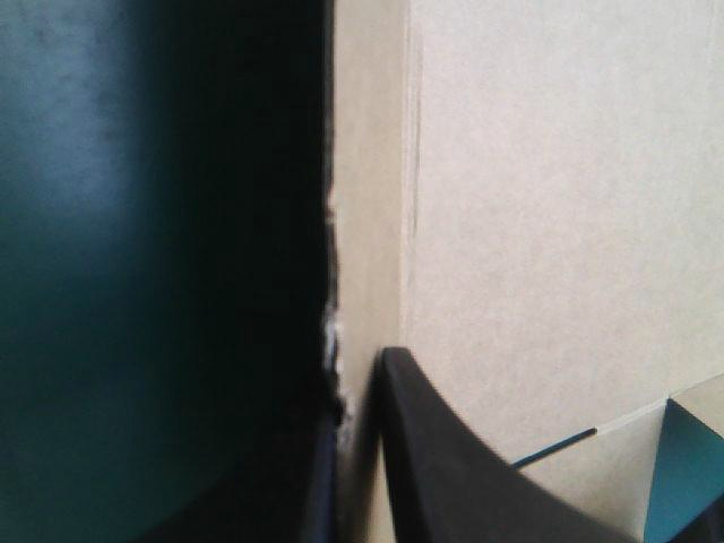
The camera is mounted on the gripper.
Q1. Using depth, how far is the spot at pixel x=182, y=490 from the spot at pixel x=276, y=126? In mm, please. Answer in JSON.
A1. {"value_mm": 107}

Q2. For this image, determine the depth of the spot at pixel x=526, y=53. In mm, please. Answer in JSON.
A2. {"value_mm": 202}

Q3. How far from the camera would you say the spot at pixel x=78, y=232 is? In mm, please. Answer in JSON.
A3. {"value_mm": 135}

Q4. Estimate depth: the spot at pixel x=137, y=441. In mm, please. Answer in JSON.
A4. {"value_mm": 151}

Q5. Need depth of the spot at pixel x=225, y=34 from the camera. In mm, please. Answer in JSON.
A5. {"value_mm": 143}

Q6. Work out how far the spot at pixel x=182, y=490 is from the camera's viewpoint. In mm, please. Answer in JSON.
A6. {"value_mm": 161}

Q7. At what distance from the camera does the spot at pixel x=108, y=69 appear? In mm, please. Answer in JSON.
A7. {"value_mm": 132}

